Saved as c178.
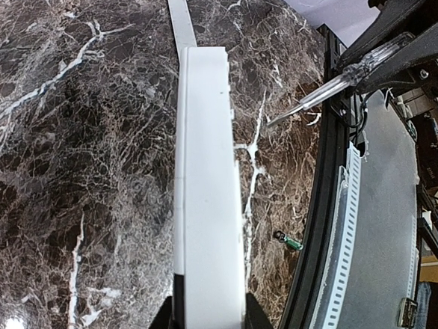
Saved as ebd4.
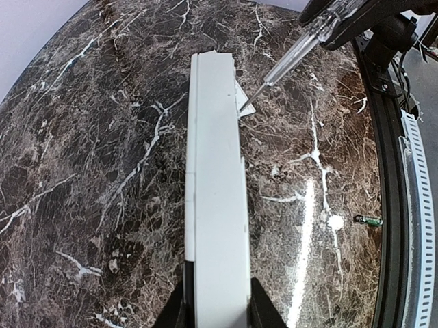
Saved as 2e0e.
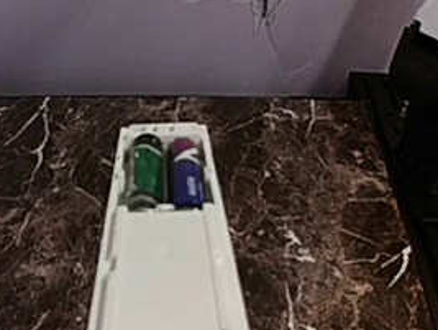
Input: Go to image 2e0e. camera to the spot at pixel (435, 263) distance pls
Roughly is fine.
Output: About 47 cm.
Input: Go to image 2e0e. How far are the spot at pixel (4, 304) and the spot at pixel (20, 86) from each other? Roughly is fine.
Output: The distance is about 44 cm.
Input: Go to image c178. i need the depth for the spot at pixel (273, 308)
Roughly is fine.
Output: Depth: 26 cm.
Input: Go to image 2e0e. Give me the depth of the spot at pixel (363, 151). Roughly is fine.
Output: 61 cm.
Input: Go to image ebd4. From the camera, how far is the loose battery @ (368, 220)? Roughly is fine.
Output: 25 cm or so.
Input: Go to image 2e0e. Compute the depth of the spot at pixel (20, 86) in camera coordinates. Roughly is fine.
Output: The camera is 79 cm from the spot at pixel (20, 86).
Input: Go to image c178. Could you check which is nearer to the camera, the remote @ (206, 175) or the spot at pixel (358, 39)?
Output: The remote @ (206, 175), it seems.
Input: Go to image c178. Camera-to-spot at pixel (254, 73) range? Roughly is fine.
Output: About 34 cm from the camera.
